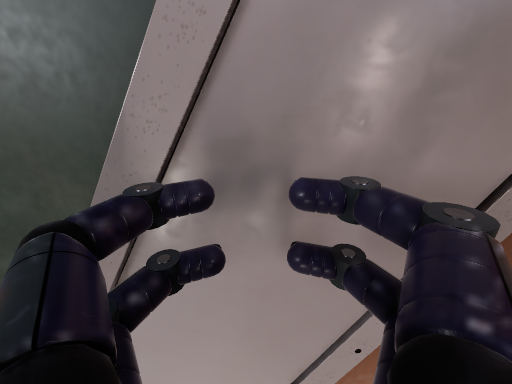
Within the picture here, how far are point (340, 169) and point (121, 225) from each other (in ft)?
0.51

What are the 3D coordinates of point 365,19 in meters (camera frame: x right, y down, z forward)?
(0.070, -0.110, 0.140)

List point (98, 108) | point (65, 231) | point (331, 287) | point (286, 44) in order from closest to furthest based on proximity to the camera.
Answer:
point (65, 231), point (286, 44), point (331, 287), point (98, 108)

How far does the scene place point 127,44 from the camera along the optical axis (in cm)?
78.4

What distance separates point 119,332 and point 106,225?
45 millimetres

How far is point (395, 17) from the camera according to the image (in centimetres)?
14.0

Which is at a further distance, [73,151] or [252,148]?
[73,151]

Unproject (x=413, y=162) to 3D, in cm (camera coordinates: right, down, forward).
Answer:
(12.6, -2.4, 17.6)

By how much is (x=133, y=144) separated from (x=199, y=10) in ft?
0.32

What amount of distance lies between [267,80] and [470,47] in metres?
0.14

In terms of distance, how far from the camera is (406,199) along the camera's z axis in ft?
0.29

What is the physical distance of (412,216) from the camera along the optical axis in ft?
0.27

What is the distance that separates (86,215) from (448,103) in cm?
23.1

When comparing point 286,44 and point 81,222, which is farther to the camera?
point 286,44

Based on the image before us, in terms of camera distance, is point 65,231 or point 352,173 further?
point 352,173

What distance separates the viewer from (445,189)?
18.6 centimetres

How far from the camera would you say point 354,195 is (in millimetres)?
105

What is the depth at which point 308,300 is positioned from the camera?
0.763 ft

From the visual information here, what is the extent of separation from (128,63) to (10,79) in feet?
1.49

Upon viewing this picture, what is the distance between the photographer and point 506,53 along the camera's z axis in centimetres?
14.8

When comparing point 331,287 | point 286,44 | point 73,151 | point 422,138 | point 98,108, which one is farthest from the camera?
point 73,151

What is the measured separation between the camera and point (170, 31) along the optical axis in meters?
0.14

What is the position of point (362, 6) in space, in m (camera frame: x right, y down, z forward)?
(0.067, -0.116, 0.138)
